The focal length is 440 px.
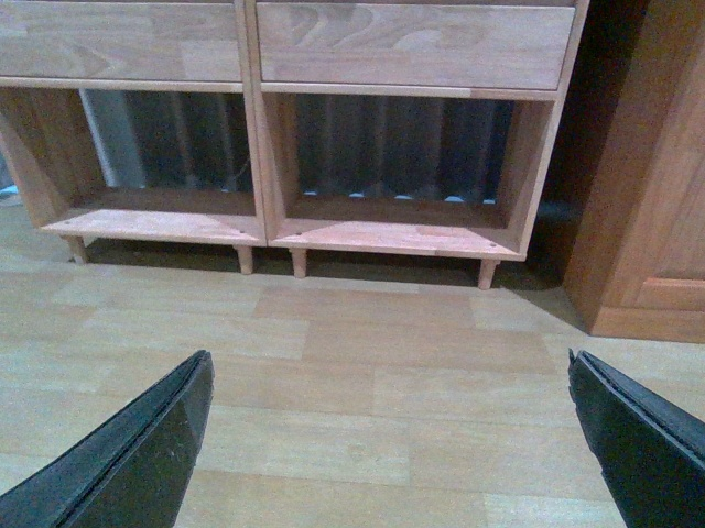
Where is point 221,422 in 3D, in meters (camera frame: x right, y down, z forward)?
(-0.219, 0.261, 0.736)

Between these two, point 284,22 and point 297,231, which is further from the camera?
point 297,231

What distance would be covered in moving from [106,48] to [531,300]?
1033 mm

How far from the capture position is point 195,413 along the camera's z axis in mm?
91

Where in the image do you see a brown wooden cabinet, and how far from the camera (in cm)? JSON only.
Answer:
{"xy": [650, 164], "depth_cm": 74.3}

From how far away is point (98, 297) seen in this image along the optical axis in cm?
101.0

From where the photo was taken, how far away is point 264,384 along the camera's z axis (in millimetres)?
812

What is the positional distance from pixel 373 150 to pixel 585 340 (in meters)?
0.67

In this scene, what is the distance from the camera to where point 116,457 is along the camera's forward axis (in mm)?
67

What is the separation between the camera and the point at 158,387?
8.3 cm

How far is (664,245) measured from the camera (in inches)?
31.54

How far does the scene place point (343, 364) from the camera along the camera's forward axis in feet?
2.82

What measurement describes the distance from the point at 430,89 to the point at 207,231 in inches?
23.57

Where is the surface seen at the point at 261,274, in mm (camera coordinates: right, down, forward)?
(-231, 15, 1121)

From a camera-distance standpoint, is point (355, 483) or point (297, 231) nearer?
point (355, 483)

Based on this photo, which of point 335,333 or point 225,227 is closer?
point 335,333

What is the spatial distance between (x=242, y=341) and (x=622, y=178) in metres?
0.80

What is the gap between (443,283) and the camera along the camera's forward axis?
42.92 inches
